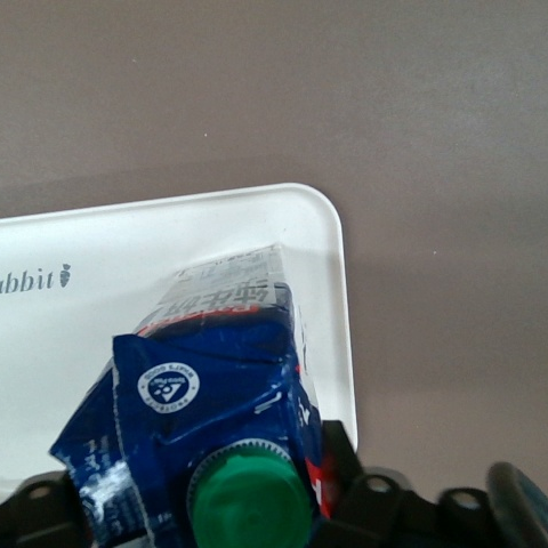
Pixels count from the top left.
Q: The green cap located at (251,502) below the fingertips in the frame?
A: yes
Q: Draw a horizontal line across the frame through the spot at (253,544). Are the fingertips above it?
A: yes
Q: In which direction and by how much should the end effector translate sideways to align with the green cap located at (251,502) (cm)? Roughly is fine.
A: right 1 centimetre
